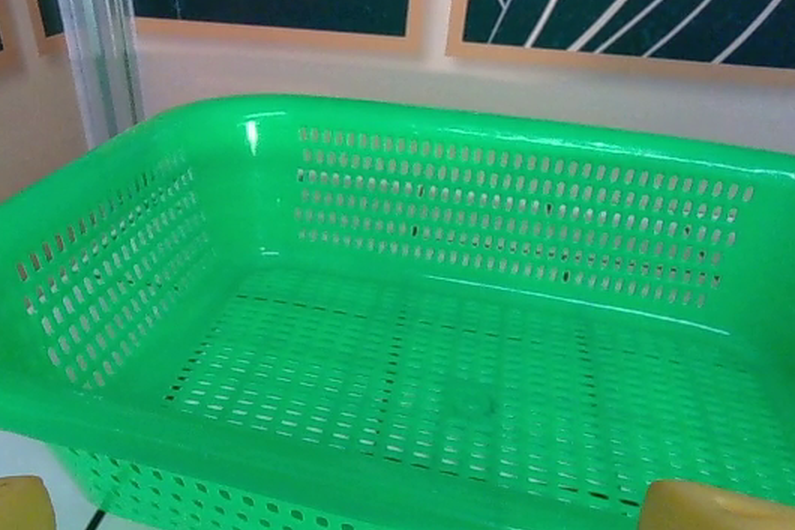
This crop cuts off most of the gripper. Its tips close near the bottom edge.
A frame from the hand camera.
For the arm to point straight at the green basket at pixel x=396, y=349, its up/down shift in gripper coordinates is 0.088 m down.
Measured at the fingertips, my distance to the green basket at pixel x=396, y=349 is 0.211 m.
